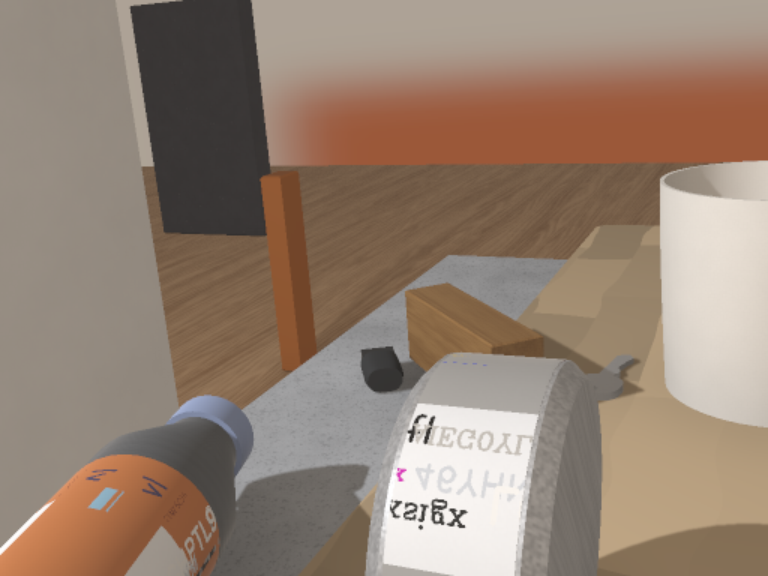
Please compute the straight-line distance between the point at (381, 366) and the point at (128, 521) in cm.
18.9

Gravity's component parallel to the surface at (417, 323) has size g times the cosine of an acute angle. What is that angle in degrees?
0

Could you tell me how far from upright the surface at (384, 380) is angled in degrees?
0

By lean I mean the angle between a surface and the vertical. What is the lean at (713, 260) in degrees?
2

